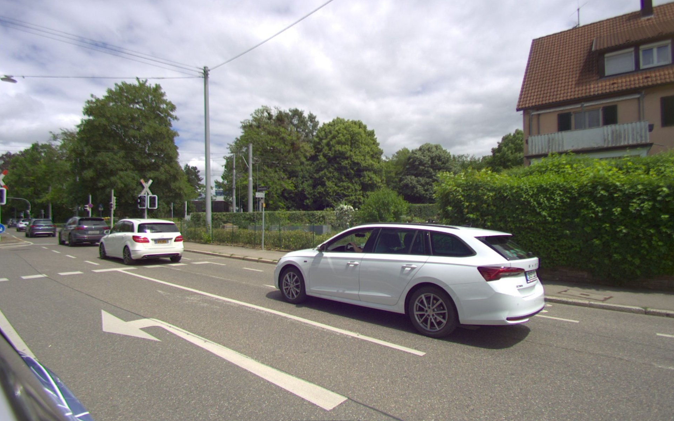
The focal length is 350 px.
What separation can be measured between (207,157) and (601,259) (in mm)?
18512

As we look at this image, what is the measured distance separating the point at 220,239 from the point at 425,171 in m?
55.5

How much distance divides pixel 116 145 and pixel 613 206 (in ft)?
146

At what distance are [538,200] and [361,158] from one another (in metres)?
43.2

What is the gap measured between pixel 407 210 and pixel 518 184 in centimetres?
1245

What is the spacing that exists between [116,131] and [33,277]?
122 ft

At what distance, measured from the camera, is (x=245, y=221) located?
27513 mm

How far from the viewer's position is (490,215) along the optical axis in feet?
30.8

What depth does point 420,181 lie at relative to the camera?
222ft

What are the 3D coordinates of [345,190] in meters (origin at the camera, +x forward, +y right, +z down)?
(50.13, 1.32, -2.77)

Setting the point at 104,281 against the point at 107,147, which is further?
the point at 107,147

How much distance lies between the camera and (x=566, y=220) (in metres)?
8.28

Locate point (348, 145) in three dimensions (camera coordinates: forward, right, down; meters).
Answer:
(52.27, 1.69, -9.49)

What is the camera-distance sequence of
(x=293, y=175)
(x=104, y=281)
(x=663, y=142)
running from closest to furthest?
(x=104, y=281) < (x=663, y=142) < (x=293, y=175)

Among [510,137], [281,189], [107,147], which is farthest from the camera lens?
[510,137]

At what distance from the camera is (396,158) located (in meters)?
75.9

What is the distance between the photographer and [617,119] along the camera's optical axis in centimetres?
1635

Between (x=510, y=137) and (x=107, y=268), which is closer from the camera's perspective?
(x=107, y=268)

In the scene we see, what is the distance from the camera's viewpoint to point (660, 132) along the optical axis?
15.5 meters

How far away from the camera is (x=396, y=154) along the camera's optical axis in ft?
252

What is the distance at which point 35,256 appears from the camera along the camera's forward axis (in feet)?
46.3

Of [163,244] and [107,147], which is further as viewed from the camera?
[107,147]

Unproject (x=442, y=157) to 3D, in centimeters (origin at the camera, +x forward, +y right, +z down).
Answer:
(6834, 2035, -994)
